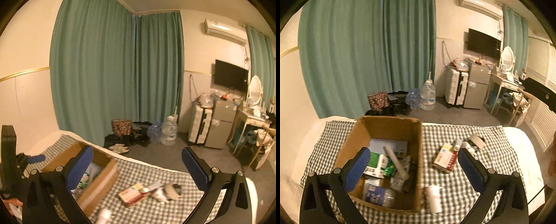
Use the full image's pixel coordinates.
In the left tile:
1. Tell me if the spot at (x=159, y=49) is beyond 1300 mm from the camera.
Yep
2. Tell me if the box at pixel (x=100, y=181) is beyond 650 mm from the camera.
Nope
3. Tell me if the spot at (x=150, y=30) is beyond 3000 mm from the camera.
Nope
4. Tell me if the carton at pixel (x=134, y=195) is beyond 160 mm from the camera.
Yep
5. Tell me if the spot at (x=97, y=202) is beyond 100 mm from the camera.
Yep
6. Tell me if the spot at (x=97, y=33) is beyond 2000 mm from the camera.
Nope
